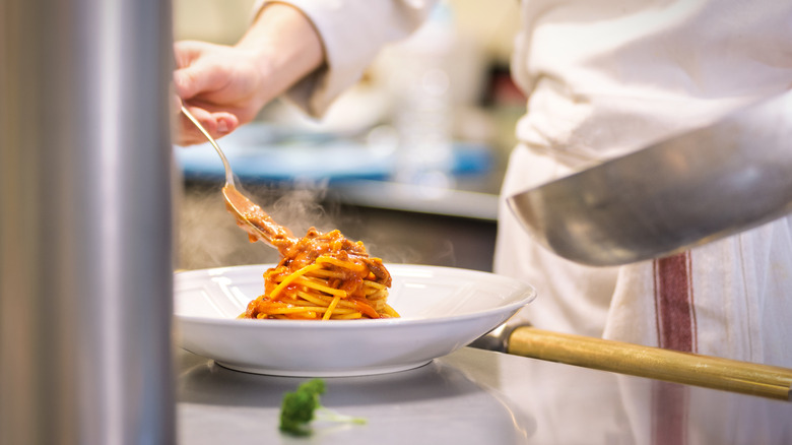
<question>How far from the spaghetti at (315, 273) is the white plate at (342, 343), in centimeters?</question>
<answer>16.8 centimeters.</answer>
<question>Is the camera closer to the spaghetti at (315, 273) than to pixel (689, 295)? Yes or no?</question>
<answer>Yes.</answer>
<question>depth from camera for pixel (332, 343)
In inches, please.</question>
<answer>34.1 inches.</answer>
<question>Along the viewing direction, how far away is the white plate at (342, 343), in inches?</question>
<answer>34.1 inches.</answer>
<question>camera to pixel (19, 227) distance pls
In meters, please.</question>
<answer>0.636 meters.</answer>
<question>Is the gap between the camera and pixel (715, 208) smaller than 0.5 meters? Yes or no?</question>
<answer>No.</answer>
